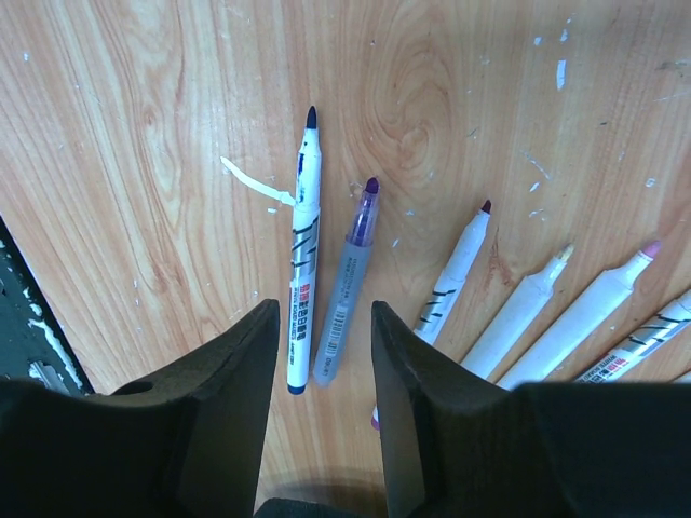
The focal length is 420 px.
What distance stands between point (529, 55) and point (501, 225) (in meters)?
0.059

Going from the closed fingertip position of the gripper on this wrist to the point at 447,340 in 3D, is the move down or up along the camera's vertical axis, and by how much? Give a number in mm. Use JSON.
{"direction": "down", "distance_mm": 19}

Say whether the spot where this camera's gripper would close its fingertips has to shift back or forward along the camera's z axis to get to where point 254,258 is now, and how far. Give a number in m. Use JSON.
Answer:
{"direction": "forward", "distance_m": 0.025}

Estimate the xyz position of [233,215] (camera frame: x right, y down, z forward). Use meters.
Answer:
(-0.042, -0.016, 0.164)

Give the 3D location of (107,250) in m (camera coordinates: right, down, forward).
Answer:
(-0.099, -0.002, 0.176)

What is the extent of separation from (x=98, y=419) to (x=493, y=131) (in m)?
0.138

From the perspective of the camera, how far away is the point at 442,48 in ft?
0.424

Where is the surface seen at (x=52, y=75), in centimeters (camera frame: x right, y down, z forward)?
(-9.7, -6.1, 13.9)

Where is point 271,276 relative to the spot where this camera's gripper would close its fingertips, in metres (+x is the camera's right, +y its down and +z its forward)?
(-0.024, -0.011, 0.030)

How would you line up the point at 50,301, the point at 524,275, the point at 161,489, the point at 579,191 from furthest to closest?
the point at 50,301 > the point at 524,275 > the point at 579,191 > the point at 161,489

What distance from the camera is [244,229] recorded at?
0.549ft

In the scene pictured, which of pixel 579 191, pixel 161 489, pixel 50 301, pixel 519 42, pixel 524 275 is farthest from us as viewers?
pixel 50 301

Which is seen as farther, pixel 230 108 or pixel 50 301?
pixel 50 301

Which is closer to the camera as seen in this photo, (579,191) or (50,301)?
(579,191)

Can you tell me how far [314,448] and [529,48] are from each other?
0.223 metres

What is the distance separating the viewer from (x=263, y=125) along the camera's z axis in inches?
5.71

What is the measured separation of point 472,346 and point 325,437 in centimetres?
10.2

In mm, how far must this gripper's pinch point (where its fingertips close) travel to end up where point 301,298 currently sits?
27

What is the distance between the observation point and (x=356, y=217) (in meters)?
0.160

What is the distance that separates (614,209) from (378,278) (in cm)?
9.3

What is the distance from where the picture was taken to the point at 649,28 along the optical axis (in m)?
0.123

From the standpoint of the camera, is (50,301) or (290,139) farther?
(50,301)

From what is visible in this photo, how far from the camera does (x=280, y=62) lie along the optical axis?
5.26 inches

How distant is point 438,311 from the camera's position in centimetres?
17.2

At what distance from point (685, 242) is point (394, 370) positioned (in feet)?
0.475

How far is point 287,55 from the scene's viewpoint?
133 millimetres

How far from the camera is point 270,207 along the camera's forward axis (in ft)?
0.531
